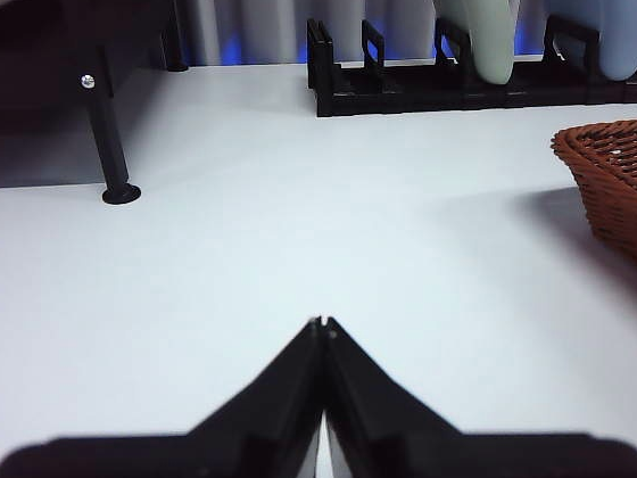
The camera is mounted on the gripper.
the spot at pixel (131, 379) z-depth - 0.262 metres.
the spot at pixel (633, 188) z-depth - 0.291 metres.
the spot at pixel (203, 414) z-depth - 0.245 metres.
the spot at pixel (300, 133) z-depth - 0.528 metres.
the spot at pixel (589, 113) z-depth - 0.572 metres.
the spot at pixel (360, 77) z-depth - 0.613 metres.
